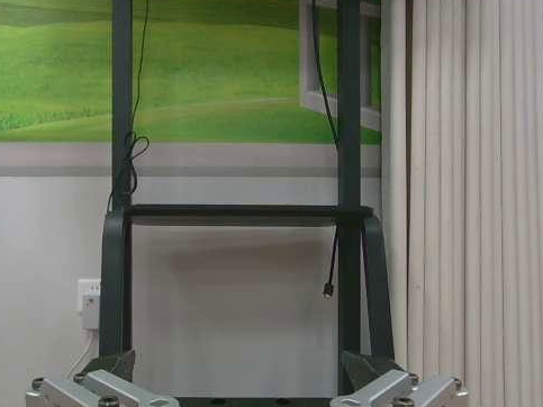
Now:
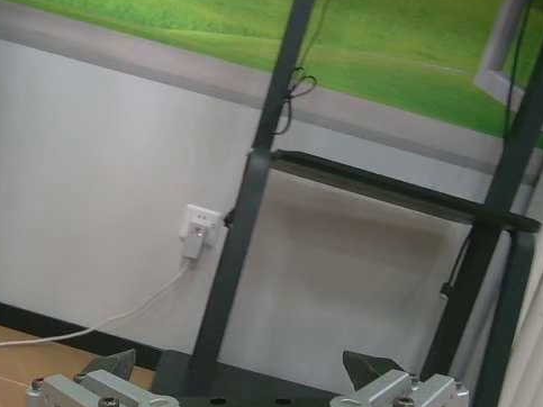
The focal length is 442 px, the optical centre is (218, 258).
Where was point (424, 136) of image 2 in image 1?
[273, 160]
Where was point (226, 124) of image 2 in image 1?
[93, 197]
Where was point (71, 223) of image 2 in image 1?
out of view
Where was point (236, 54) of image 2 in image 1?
[85, 134]
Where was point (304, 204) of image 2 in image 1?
[185, 248]
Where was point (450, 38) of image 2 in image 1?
[266, 74]
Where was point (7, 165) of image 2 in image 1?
out of view
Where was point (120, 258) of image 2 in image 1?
[26, 349]
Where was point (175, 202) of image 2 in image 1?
[66, 281]
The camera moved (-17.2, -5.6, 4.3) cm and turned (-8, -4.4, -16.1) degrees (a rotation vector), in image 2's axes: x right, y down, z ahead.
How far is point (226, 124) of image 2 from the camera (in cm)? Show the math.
Match in image 1: (93, 197)
Lens distortion: small
With the camera's turn undone = (93, 197) rotated by (8, 4.4, 16.1) degrees = (156, 106)
Parallax in x = 156 - 226 = -70 px
Pixels from centre = 156 - 218 = -62 px
Depth = (focal length * move right - pixels from centre * move ahead) / parallax = (442 * (-17.2) - (-62) * 4.3) / (-70) = (-7602.4 - (-266.6)) / (-70) = -7335.8 / (-70) = 104.8 cm
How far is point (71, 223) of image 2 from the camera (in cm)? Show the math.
Match in image 1: out of view, so can't triangulate
Estimated depth ~ 109.2 cm
